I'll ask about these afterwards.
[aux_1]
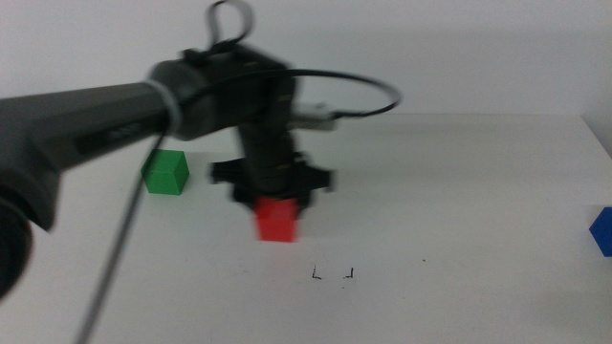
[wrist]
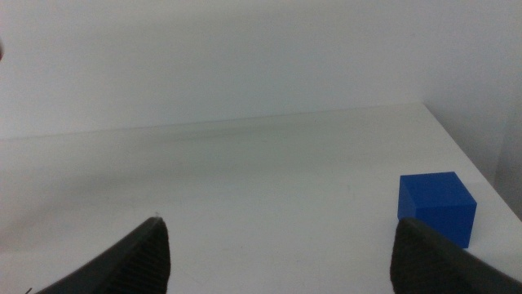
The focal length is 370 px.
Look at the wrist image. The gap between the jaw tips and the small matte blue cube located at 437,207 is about 0.233 metres.
